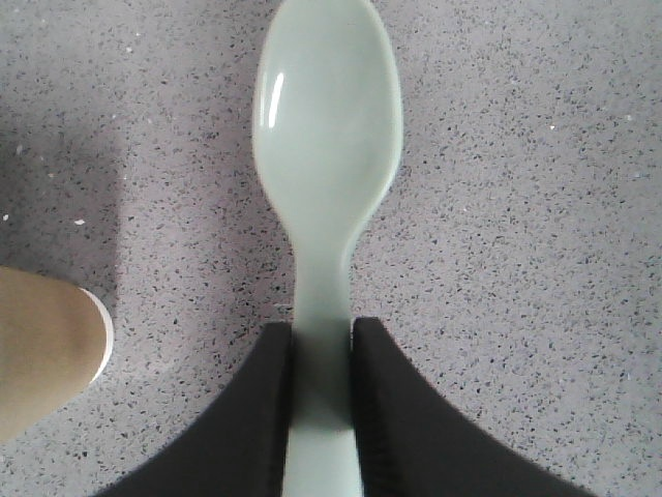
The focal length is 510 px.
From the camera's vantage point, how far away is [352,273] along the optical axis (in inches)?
11.12

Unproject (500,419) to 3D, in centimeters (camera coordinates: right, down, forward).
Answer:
(9.6, 10.2, 27.2)

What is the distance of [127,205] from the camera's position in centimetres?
28.5

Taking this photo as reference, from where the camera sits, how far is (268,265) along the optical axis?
281 mm

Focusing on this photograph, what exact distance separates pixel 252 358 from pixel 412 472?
0.041 meters

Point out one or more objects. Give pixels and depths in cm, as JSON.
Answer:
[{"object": "cup", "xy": [41, 353], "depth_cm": 18.9}, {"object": "spoon", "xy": [329, 136], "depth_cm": 12.9}]

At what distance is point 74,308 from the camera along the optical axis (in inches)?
9.13

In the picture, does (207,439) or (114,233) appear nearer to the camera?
(207,439)

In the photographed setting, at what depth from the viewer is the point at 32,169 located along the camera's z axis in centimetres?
28.8

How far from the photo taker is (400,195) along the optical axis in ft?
0.946

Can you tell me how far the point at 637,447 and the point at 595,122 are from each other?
0.179 metres

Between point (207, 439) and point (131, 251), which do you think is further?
point (131, 251)

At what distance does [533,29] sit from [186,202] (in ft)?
0.741

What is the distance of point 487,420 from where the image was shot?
0.894 ft

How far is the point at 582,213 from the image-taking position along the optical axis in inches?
11.33

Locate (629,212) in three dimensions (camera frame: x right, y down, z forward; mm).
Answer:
(173, -8, 288)

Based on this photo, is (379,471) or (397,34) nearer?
(379,471)

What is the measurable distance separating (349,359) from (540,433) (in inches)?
8.36
